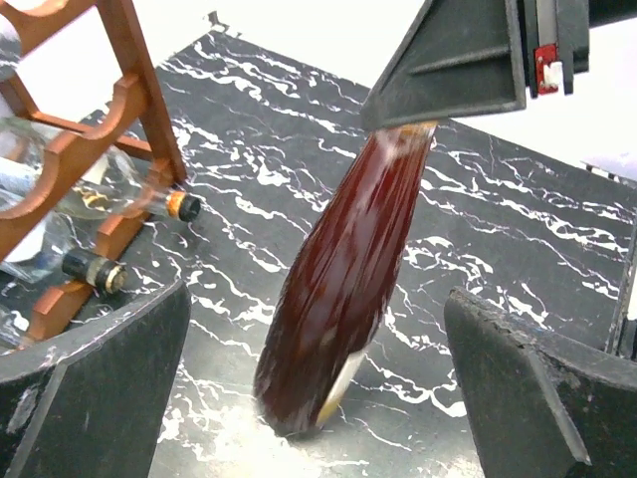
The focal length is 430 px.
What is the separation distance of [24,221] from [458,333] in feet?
1.129

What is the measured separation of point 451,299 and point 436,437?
0.913 feet

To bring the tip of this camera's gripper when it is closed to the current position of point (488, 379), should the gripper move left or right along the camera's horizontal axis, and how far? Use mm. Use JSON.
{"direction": "right", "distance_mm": 46}

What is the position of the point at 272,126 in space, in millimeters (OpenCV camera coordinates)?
(-64, -156, 601)

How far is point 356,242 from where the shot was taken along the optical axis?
0.804 feet

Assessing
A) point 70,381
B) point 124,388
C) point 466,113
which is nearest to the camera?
point 70,381

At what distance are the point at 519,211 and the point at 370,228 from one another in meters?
0.356

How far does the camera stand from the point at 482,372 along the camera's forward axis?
0.375 feet

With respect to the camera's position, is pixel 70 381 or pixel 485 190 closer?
pixel 70 381

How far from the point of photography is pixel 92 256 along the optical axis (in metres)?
0.417

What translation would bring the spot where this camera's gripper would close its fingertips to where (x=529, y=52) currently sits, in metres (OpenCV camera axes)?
(0.087, -0.095, 0.024)

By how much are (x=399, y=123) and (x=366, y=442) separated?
0.917ft

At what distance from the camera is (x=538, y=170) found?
565 mm

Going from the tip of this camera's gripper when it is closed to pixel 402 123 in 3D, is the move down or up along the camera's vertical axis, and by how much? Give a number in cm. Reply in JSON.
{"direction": "up", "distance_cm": 7.5}

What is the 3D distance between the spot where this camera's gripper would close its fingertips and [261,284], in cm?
31.3

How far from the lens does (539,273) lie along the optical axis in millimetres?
472

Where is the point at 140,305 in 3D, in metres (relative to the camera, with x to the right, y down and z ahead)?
(-0.050, 0.019, 0.120)

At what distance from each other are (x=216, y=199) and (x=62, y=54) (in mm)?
294

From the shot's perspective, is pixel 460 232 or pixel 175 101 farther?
pixel 175 101

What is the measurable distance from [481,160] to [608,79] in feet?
0.572

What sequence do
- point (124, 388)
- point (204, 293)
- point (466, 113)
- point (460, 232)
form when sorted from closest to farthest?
point (124, 388) → point (466, 113) → point (204, 293) → point (460, 232)

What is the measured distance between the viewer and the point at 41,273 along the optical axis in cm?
43.1

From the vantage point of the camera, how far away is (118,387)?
100 millimetres

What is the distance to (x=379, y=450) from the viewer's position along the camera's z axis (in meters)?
0.363

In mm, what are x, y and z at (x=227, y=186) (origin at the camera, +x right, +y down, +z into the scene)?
(-113, -65, 535)

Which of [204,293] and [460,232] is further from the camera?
[460,232]

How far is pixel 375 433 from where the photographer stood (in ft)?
1.220
